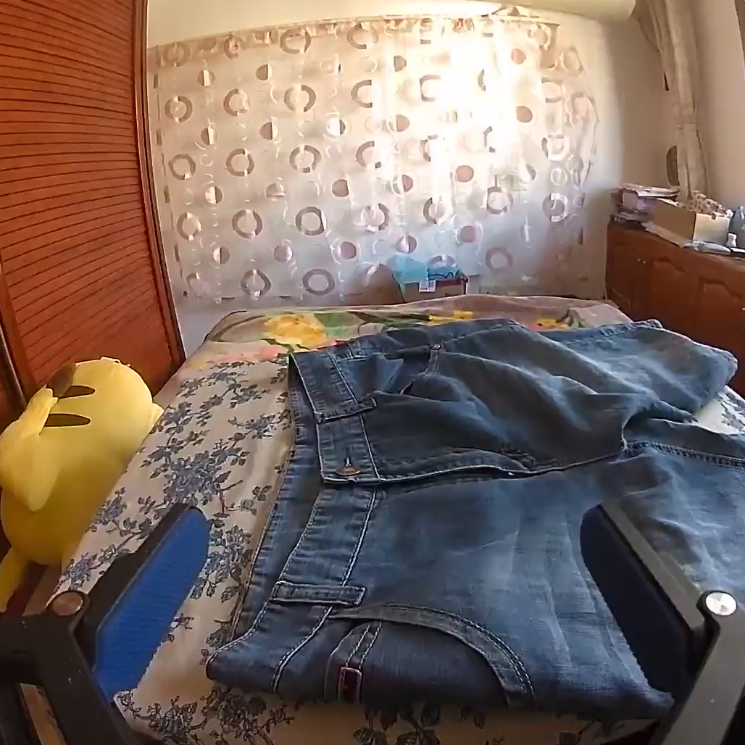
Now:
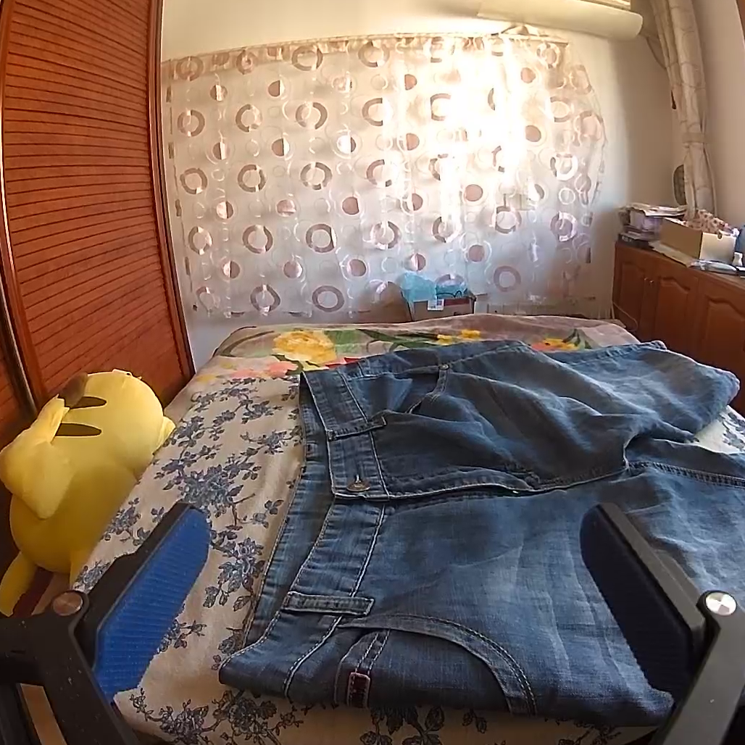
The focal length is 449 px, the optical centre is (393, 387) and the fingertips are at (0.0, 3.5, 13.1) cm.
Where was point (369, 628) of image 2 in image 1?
[360, 619]
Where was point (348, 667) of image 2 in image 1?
[338, 661]
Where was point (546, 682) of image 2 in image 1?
[546, 675]
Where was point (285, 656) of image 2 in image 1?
[274, 650]
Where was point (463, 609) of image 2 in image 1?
[458, 598]
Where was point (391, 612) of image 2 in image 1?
[383, 602]
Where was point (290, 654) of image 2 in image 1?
[279, 647]
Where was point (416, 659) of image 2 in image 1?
[410, 653]
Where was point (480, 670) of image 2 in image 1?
[476, 664]
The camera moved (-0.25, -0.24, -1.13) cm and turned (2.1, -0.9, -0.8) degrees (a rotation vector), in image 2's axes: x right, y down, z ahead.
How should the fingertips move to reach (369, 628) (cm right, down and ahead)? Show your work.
Match in image 1: (360, 619)
Lens distortion: too large to triangulate
Depth by eye ≈ 21.1 cm
Right of the camera ≈ -1.2 cm
Down from the camera ≈ 12.7 cm
Offset = (right, down, depth) - fingertips = (-1.2, 12.7, 21.1) - (0.0, 3.5, 13.1) = (-1.2, 9.2, 8.0) cm
If I closed now, would that point be between the fingertips? no
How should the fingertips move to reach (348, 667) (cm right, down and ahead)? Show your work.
Match in image 1: (338, 661)
Lens distortion: too large to triangulate
Depth by eye ≈ 17.5 cm
Right of the camera ≈ -2.0 cm
Down from the camera ≈ 12.7 cm
Offset = (right, down, depth) - fingertips = (-2.0, 12.7, 17.5) - (0.0, 3.5, 13.1) = (-2.0, 9.2, 4.4) cm
If I closed now, would that point be between the fingertips? no
